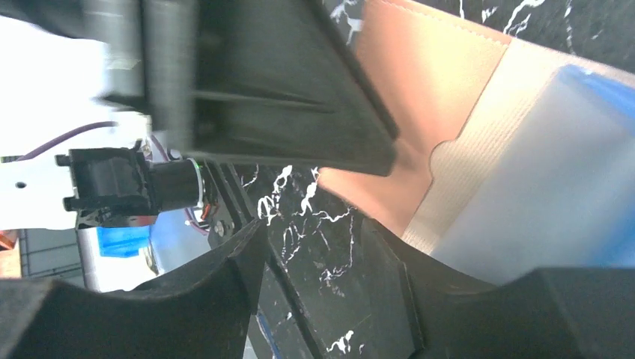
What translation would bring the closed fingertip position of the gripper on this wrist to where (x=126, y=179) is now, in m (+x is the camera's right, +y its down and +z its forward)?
(-0.201, -0.023, 0.193)

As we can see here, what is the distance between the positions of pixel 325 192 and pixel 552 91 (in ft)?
0.481

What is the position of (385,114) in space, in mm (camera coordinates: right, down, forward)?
(28, -28, 134)

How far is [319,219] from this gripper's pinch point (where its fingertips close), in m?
0.091

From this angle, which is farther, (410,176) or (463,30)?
(410,176)

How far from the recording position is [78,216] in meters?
0.317

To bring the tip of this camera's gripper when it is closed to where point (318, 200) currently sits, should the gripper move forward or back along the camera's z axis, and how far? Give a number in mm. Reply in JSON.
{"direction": "forward", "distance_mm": 88}

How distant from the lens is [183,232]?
1.861 ft

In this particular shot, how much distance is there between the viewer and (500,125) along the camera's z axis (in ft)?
0.397

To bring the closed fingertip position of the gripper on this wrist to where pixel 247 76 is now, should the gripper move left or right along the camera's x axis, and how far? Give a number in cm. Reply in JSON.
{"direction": "left", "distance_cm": 2.2}

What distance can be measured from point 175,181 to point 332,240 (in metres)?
0.240

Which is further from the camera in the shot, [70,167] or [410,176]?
[70,167]

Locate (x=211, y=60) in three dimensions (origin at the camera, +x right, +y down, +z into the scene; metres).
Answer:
(-0.035, -0.040, 0.105)

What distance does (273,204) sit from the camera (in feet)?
0.960

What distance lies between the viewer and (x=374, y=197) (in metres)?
0.165

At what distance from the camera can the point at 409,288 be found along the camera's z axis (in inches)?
2.81

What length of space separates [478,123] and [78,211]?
0.353 meters

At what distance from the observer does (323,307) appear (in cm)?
25.3

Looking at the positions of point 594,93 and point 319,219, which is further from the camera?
point 319,219

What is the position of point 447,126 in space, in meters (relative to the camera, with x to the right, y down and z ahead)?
(0.053, -0.023, 0.133)

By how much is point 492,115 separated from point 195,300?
118 mm

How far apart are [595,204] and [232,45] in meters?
0.130

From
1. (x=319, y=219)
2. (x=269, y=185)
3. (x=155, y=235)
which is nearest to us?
(x=319, y=219)

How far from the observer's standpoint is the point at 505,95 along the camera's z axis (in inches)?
4.68

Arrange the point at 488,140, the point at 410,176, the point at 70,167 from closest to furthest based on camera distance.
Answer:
the point at 488,140 → the point at 410,176 → the point at 70,167

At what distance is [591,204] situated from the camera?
0.106m

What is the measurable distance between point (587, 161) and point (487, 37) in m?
0.057
